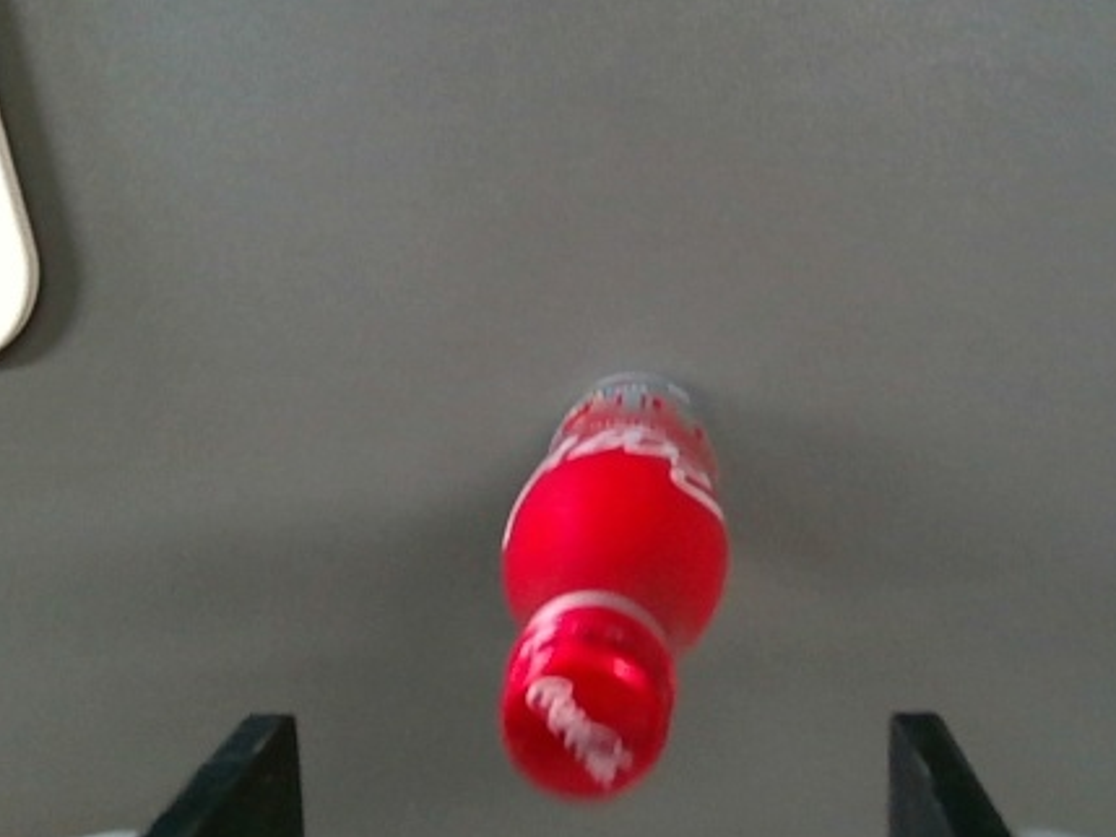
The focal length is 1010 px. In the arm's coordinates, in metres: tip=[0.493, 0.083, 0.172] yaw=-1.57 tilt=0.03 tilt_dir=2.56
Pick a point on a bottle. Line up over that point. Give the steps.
Bottle: pixel (615, 544)
Going straight down, the gripper lands at: (585, 721)
Error right in the picture ~ 0.003 m
Error up in the picture ~ 0.016 m
Picture right, in the arm's axes = (cos(yaw), sin(yaw)) = (cos(-1.57), sin(-1.57)) = (0.001, -1.000)
Picture up, in the arm's axes = (-sin(yaw), cos(yaw)) = (1.000, 0.001)
Move = error right * picture right + error up * picture up = 0.003 * (0.001, -1.000) + 0.016 * (1.000, 0.001) = (0.016, -0.003) m
Goal = tip + move = (0.493, 0.083) + (0.016, -0.003) = (0.509, 0.080) m
Length of the move = sqrt(0.016**2 + (-0.003)**2) = 0.016 m
Lined up already (within 0.02 m)? 0.016 < 0.02, so yes
